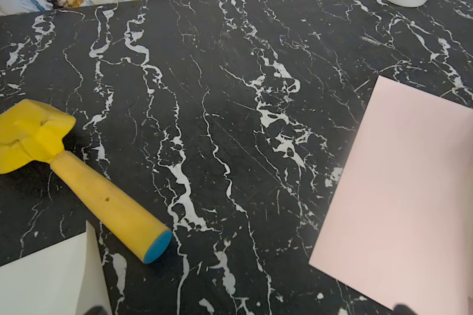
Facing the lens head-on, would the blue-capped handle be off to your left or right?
Right.

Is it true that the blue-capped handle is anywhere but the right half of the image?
Yes.

